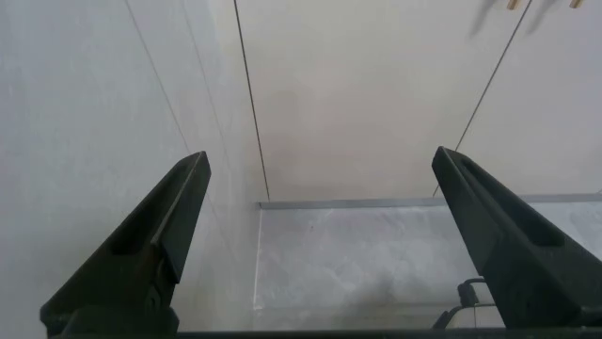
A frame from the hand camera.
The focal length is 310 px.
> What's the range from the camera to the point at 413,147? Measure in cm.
59.8 cm
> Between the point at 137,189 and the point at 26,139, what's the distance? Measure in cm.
8.4 cm
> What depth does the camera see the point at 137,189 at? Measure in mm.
197 mm
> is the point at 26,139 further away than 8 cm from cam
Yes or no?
Yes
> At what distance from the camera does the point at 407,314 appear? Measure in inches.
25.9 in
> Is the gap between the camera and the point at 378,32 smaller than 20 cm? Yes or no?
No
